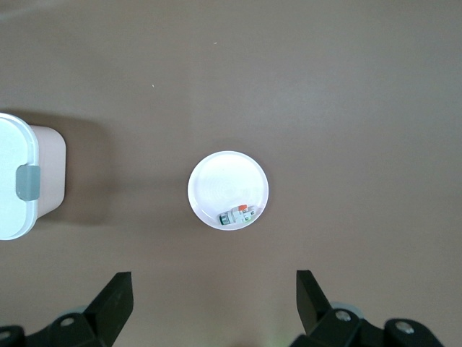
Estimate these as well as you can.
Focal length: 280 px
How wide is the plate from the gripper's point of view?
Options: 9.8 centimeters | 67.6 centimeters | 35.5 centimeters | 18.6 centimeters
18.6 centimeters
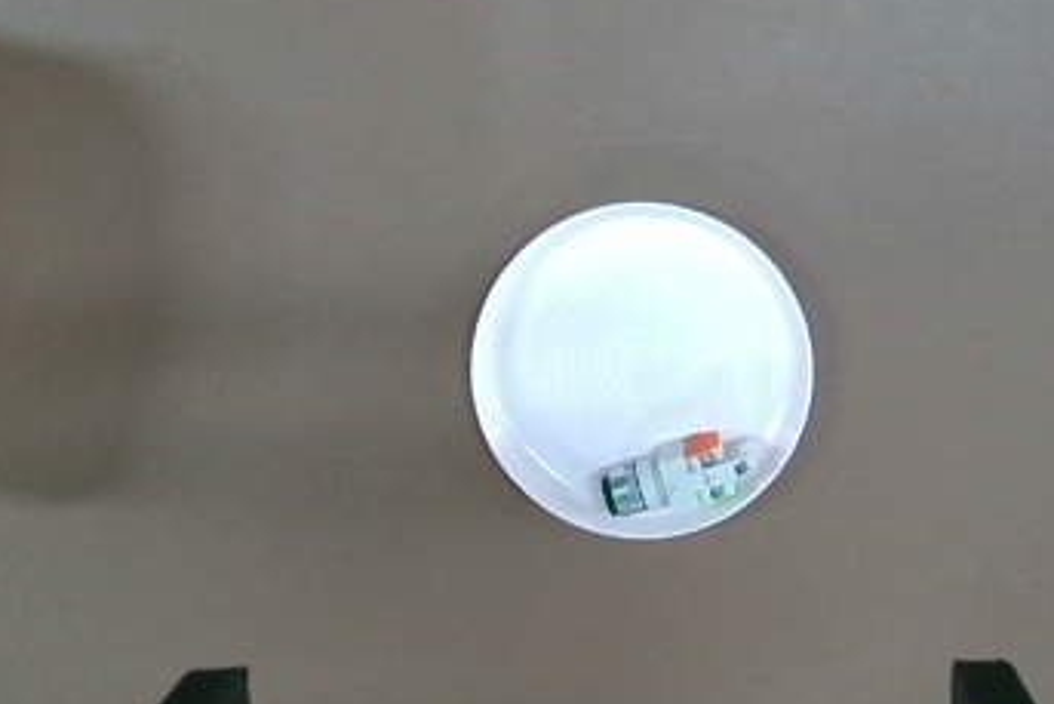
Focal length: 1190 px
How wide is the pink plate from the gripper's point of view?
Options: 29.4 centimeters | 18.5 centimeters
18.5 centimeters
